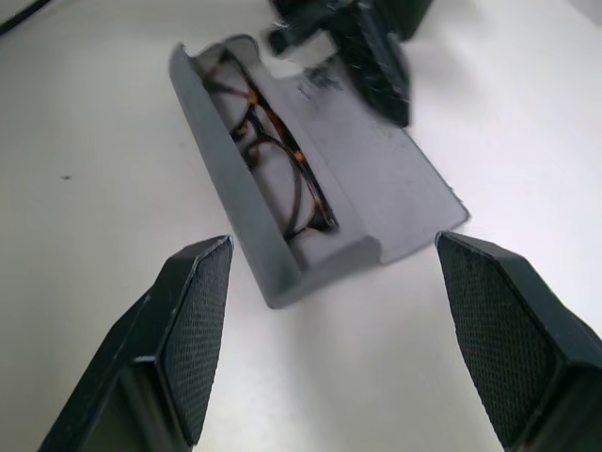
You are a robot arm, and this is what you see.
**Question:** Range to the surface at (233, 165)? Use mm.
**Answer:** 189

**Question:** Q: distance between the surface at (252, 262) and the surface at (233, 165)? Use mm.
**Answer:** 51

**Question:** Determine the distance from the surface at (468, 267) to the surface at (313, 189). Use mm.
**Answer:** 119

**Question:** Now determine: the surface at (211, 332) or the surface at (313, 189), which is farther from the camera?
**Answer:** surface at (313, 189)

**Question:** Is the camera closer to the surface at (252, 262) than to the surface at (281, 154)? (yes/no)
**Answer:** Yes.

**Question:** How far back from the lens is the surface at (180, 121)? Use mm.
**Answer:** 225

**Question:** What is the distance between the surface at (281, 154) and the surface at (180, 121), measured point to point? Use mm.
**Answer:** 70

**Question:** What's the depth of the surface at (468, 267) in this frame? Use mm.
**Answer:** 84

